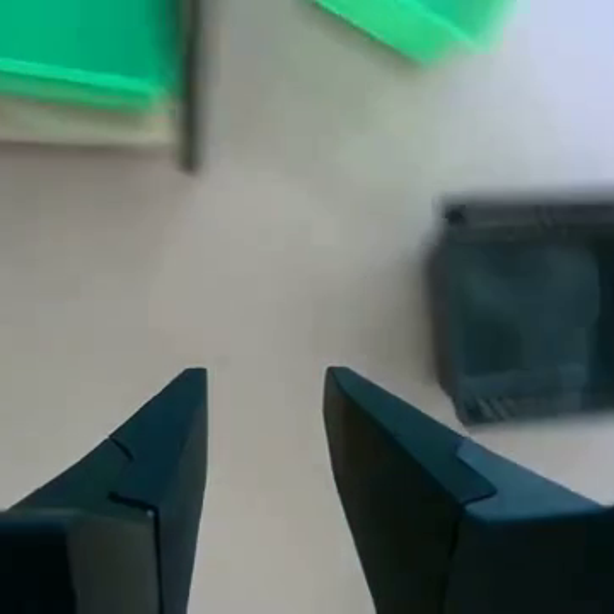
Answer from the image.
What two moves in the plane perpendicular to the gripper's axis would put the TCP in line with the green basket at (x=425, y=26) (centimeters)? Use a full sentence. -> It's 9.5 cm to the right and 9.1 cm up in the gripper's frame.
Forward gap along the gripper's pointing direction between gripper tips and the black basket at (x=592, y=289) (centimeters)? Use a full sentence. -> For the fingertips to be even with the black basket at (x=592, y=289), the arm must advance 21.5 cm.
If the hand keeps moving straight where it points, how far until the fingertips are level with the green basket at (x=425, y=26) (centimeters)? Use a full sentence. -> The remaining forward travel before the fingers are even with the green basket at (x=425, y=26) is 23.2 cm.
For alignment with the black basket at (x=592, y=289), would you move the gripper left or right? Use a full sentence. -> Compared with the jaws, the black basket at (x=592, y=289) is off to the right.
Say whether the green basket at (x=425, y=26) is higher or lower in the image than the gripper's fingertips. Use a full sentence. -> The green basket at (x=425, y=26) is higher in the image.
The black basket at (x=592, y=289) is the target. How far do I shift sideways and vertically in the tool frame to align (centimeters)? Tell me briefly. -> Move 20.7 cm to the right and 5.1 cm down.
